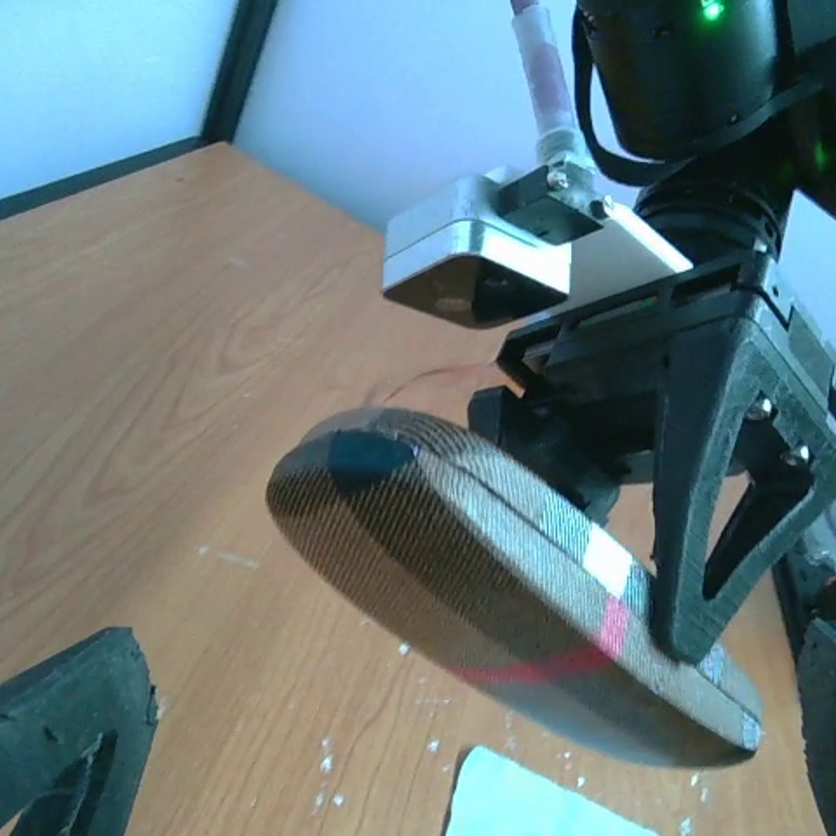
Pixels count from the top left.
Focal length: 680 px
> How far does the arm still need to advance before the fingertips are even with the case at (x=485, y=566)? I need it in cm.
3.6 cm
